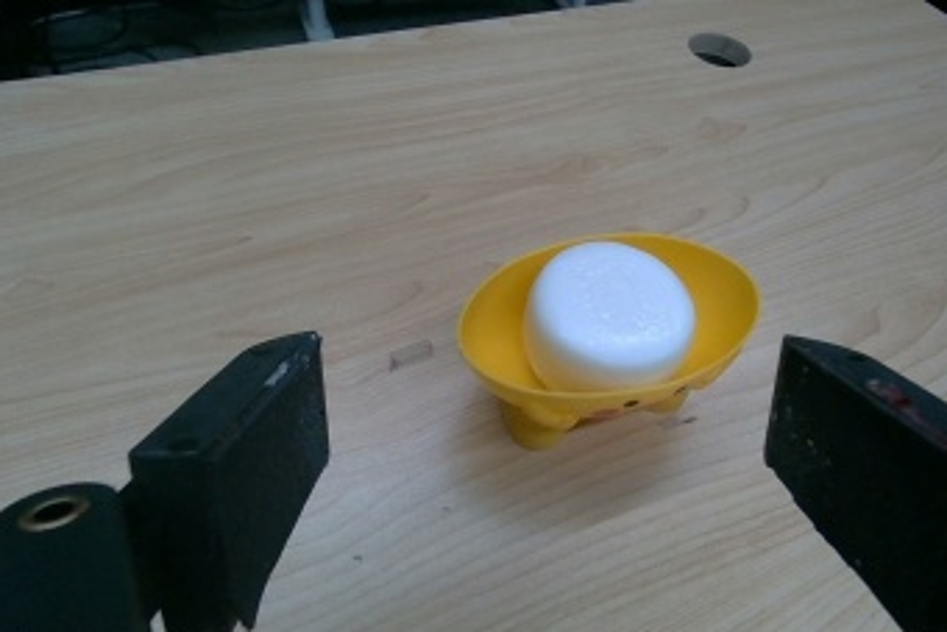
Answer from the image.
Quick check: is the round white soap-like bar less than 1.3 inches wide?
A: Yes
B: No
B

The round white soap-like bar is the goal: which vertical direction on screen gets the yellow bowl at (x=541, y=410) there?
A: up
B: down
A

